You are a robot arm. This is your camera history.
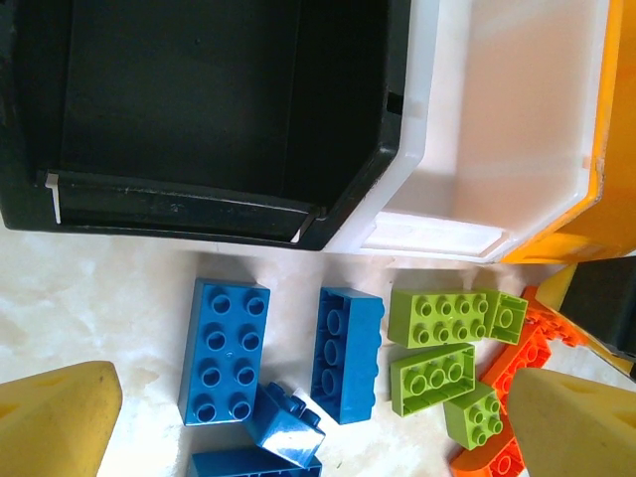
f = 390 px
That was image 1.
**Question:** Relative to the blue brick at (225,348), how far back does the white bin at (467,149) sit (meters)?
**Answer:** 0.073m

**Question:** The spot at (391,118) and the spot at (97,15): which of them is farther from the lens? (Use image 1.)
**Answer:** the spot at (97,15)

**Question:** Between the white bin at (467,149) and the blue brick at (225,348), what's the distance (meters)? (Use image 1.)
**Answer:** 0.190m

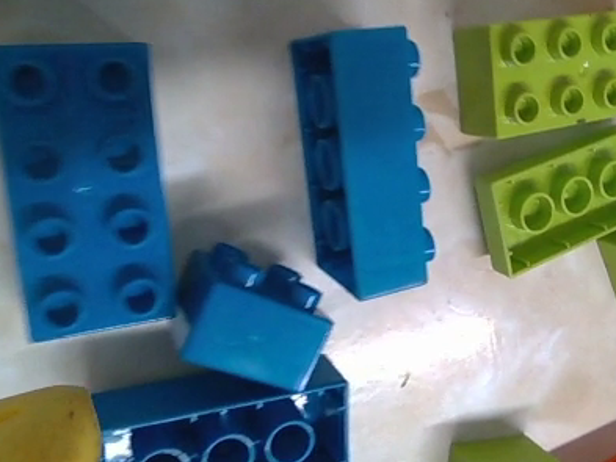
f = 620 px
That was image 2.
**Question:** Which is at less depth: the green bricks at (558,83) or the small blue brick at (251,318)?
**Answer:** the small blue brick

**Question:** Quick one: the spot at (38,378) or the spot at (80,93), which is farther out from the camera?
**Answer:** the spot at (38,378)

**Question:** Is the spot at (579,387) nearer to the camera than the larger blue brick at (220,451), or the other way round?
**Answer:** the larger blue brick at (220,451)

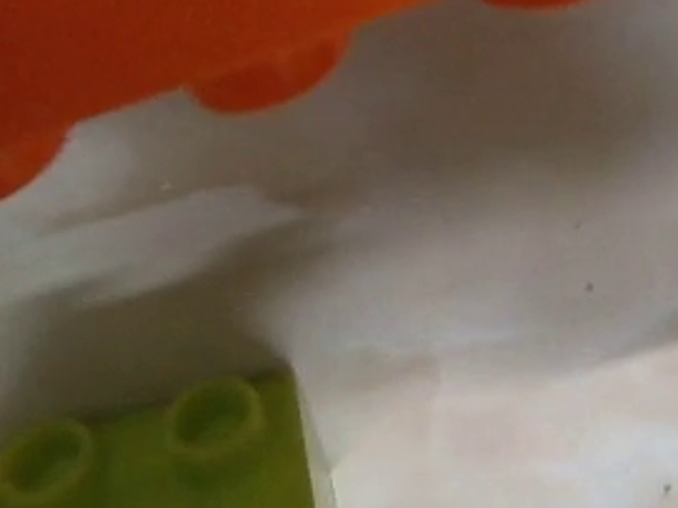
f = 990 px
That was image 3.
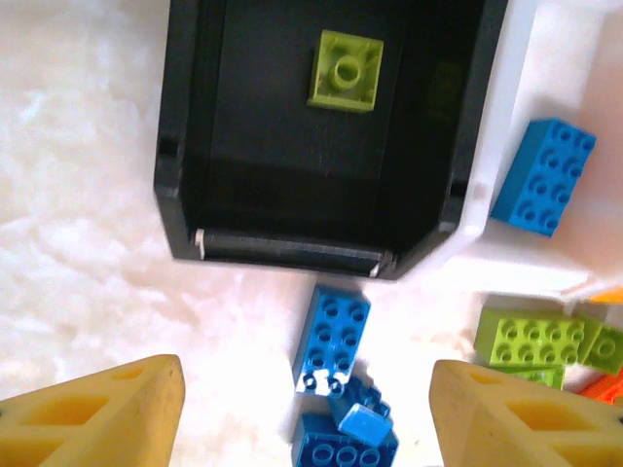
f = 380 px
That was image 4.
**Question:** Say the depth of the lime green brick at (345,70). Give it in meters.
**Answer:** 0.195m

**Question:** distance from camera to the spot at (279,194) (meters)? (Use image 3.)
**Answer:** 0.088m

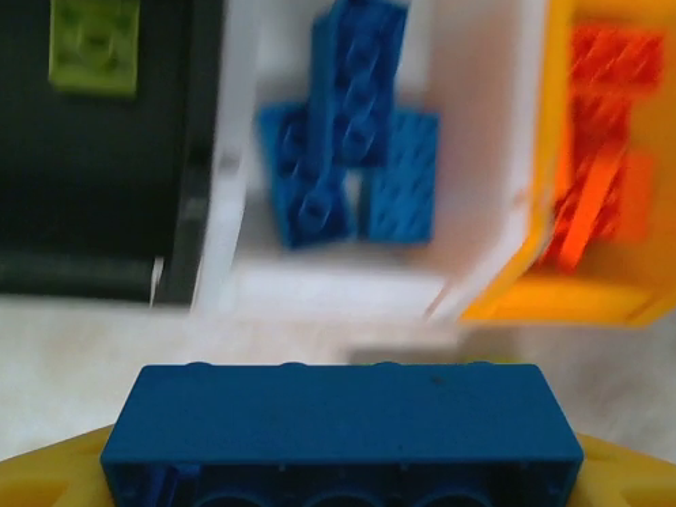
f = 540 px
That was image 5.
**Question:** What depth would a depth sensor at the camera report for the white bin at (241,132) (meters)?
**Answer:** 0.174m

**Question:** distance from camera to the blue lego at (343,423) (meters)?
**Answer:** 0.073m

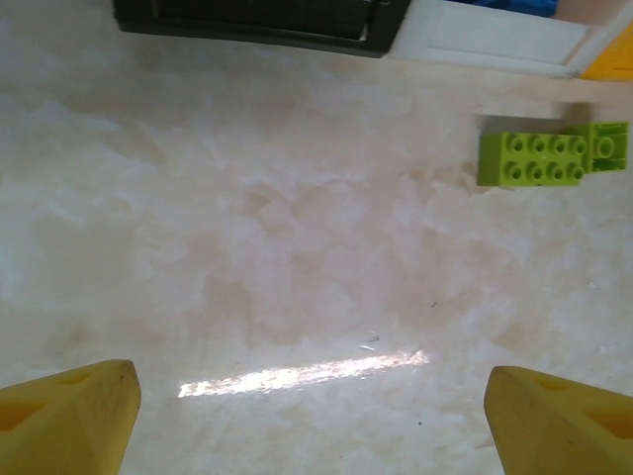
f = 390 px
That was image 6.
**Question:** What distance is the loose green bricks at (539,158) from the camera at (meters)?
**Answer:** 0.233m

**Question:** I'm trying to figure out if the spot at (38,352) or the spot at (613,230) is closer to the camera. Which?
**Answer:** the spot at (38,352)

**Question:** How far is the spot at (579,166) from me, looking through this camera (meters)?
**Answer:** 0.238m

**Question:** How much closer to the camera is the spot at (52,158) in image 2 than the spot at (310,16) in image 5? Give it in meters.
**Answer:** 0.121m

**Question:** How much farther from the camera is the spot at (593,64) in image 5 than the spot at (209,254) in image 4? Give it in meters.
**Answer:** 0.086m

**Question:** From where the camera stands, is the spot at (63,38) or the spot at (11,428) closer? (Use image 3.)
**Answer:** the spot at (63,38)

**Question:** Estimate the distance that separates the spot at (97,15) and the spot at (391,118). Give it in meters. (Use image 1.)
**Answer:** 0.129m

